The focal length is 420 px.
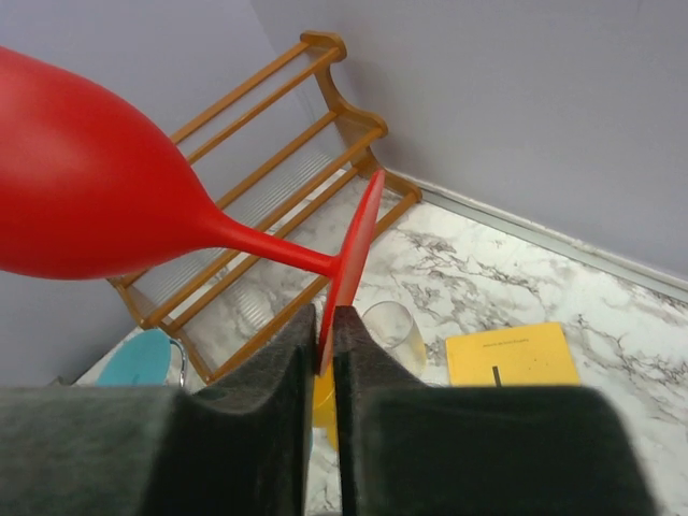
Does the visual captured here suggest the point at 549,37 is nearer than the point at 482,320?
Yes

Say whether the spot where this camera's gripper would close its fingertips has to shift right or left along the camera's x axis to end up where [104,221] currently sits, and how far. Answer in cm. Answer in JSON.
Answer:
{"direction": "left", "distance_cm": 7.2}

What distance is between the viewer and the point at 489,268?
0.650m

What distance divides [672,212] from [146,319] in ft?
2.256

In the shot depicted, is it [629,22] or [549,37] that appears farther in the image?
[549,37]

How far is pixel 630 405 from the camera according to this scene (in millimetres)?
472

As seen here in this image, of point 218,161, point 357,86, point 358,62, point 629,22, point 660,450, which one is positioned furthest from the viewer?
point 218,161

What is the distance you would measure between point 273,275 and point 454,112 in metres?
0.425

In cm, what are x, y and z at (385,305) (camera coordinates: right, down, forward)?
(3.8, 4.4, 41.1)

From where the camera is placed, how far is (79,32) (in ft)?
2.123

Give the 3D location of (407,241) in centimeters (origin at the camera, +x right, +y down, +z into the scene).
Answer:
(10.8, -3.3, 74.1)

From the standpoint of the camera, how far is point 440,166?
752 mm

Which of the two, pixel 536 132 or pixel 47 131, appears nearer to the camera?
pixel 47 131

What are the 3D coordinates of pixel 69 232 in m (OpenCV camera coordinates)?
(-0.089, -0.009, 0.134)

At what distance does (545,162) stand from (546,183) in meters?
0.037

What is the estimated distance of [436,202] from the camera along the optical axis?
0.778 meters

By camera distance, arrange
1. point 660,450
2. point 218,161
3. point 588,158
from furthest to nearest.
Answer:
point 218,161
point 588,158
point 660,450

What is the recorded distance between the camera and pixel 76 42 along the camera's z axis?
65.0 cm

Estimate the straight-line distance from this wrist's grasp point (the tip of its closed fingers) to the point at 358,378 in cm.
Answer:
6.8

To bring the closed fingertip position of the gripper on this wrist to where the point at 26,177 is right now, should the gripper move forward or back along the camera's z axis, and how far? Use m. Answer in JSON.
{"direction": "back", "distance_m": 0.019}

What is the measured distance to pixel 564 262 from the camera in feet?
2.010

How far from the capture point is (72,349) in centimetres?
82.9

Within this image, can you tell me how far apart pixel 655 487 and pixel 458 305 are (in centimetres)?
29.9

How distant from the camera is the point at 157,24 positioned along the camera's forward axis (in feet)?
2.332

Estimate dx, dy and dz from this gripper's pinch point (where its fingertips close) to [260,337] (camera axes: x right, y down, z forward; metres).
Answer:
(-0.132, 0.107, 0.540)

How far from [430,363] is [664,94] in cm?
40.4

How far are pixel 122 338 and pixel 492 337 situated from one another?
746 mm
